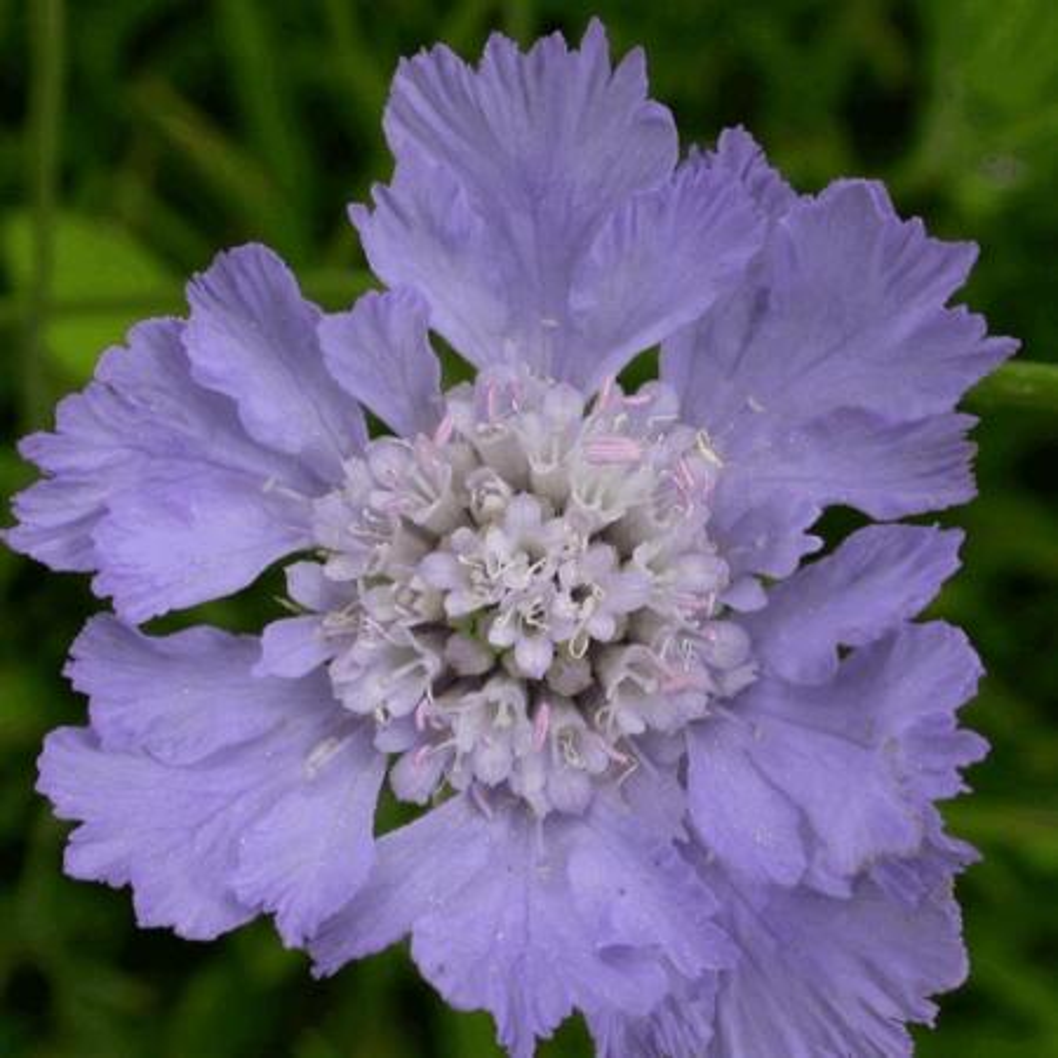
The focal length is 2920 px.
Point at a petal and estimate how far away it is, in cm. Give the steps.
Location: (835, 365)
Endpoints: (769, 572), (887, 201)
Span in the image = √((887 − 769)² + (572 − 201)²) = 389 px
Actual span ≈ 2.1 cm
Depth = focal length × actual span ÷ span in the image = 2920 × 2.1 ÷ 389 = 15.8 cm
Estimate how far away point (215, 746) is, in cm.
16.1
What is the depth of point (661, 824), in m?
0.16
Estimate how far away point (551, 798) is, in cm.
16.1
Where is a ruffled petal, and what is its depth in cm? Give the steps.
Location: (551, 208)
Endpoints: (386, 128), (715, 288)
Span in the image = √((715 − 386)² + (288 − 128)²) = 366 px
Actual span ≈ 2.0 cm
Depth = focal length × actual span ÷ span in the image = 2920 × 2.0 ÷ 366 = 16.0 cm
